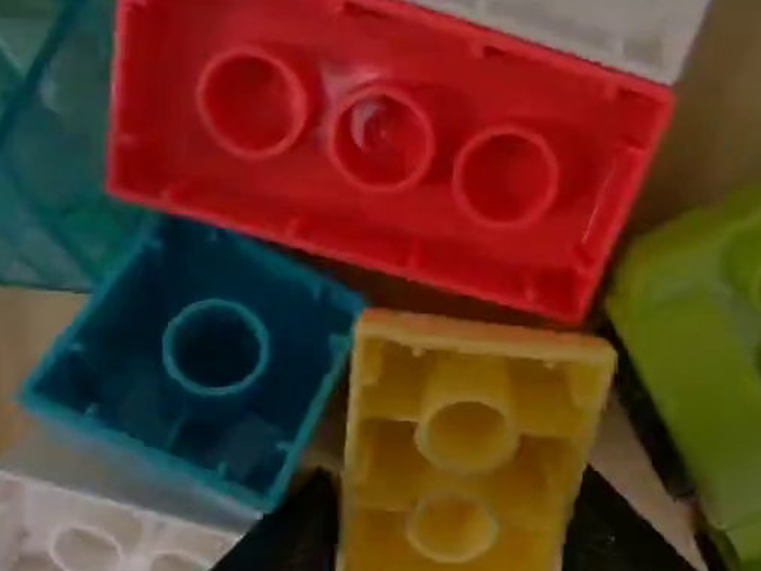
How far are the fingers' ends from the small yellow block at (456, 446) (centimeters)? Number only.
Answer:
1.7
